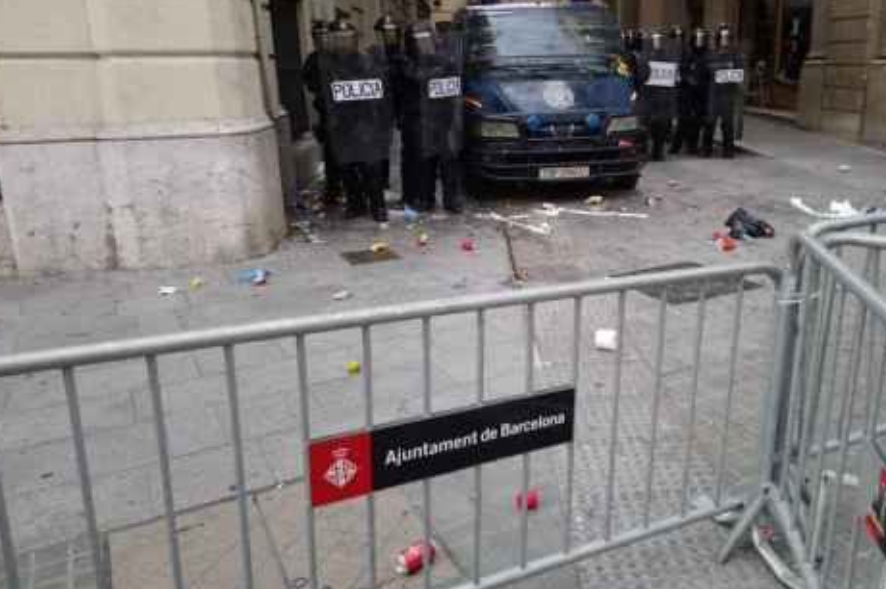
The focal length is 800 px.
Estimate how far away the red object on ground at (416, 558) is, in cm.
285.5
